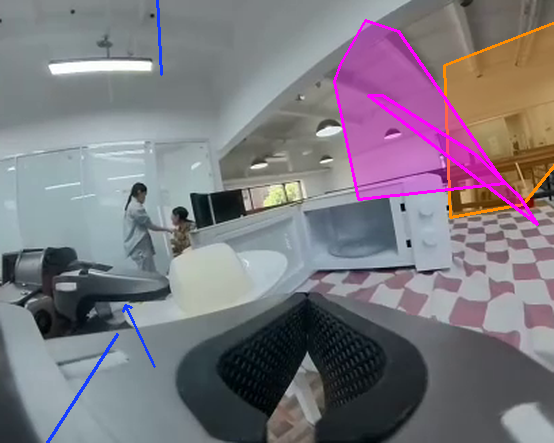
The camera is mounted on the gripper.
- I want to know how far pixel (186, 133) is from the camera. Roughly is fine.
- 3.2m
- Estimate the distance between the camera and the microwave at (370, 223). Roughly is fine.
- 0.6m
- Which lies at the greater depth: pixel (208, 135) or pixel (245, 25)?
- pixel (208, 135)
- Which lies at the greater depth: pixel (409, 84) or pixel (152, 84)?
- pixel (409, 84)
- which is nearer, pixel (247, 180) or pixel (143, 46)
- pixel (143, 46)
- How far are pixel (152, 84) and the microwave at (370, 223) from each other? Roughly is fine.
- 4.0m
